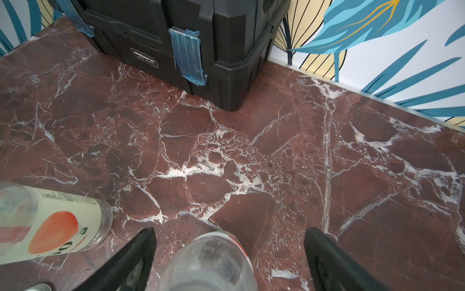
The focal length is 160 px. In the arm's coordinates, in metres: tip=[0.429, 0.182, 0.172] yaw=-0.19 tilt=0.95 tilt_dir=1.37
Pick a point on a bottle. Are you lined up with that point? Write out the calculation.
Bottle: pixel (50, 222)
Going straight down, the gripper lands at: (228, 236)
Offset right in the picture ≈ -0.176 m
Offset up in the picture ≈ 0.010 m
Picture right, in the arm's axes = (cos(yaw), sin(yaw)) = (cos(-0.19), sin(-0.19)) = (0.982, -0.189)
Picture up, in the arm's axes = (-sin(yaw), cos(yaw)) = (0.189, 0.982)
Move = offset right × picture right + offset up × picture up = -0.176 × (0.982, -0.189) + 0.010 × (0.189, 0.982) = (-0.171, 0.043) m
New position = tip + move = (0.429, 0.182) + (-0.171, 0.043) = (0.258, 0.225) m
Distance to move = √((-0.171)² + 0.043²) = 0.176 m
Lined up (within 0.02 m)? 0.176 ≥ 0.02, so no
